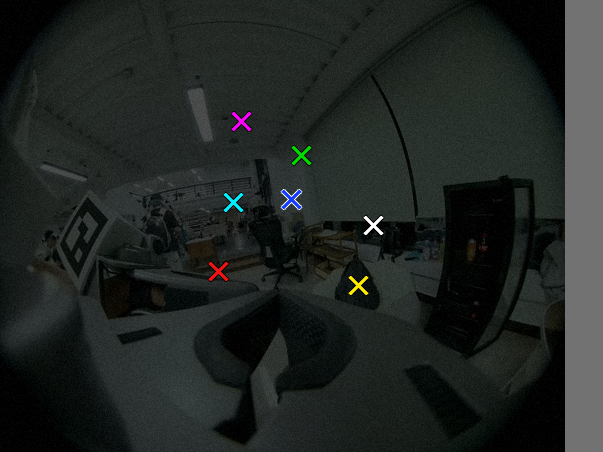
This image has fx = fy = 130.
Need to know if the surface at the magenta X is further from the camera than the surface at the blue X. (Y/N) N
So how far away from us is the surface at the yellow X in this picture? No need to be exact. Close to 0.9 metres.
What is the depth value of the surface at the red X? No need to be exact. 2.6 metres.
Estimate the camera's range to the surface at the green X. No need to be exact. Around 2.4 metres.
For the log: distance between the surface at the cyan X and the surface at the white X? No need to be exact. Estimated: 3.9 metres.
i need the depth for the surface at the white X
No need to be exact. 1.8 metres.
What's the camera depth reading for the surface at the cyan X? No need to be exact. Roughly 4.2 metres from the viewpoint.
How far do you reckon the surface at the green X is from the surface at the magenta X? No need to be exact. About 1.3 metres, straight-line.
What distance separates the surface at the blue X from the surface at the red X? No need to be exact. Looks like 2.3 metres.
